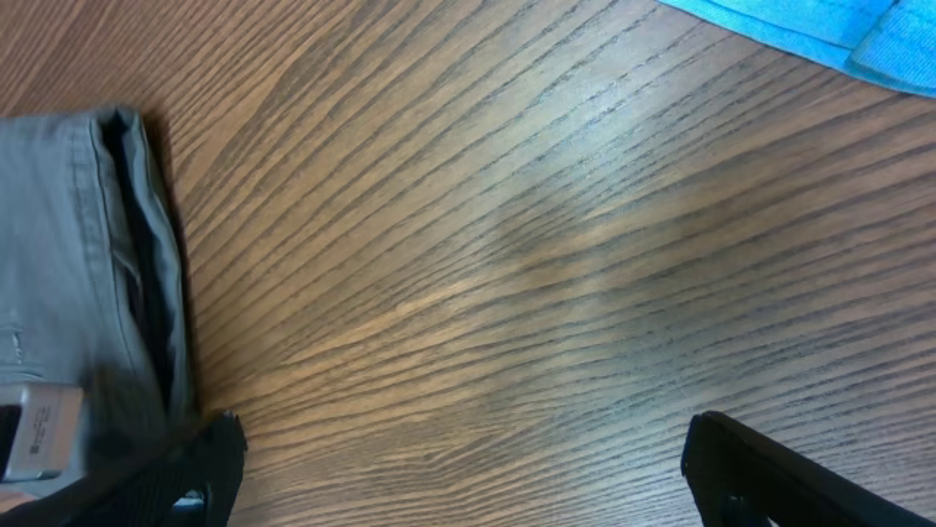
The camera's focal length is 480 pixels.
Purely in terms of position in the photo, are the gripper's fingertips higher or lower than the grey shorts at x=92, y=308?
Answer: In the photo, the gripper's fingertips appear lower than the grey shorts at x=92, y=308.
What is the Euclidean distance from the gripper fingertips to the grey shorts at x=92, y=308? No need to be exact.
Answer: 28 centimetres in a straight line.
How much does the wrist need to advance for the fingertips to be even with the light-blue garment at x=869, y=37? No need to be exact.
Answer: Around 7 centimetres to go.
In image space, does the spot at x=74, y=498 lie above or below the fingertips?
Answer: In the picture, the spot at x=74, y=498 is below the fingertips.
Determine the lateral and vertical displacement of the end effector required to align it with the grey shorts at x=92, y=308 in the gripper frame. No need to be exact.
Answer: Aligning the claw with the grey shorts at x=92, y=308 in the gripper frame takes 22 centimetres to the left and 7 centimetres down.
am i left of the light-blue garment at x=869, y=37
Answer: Yep
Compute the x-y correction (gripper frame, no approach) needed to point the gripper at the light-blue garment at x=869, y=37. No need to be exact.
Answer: It's 11 centimetres to the right and 7 centimetres up.
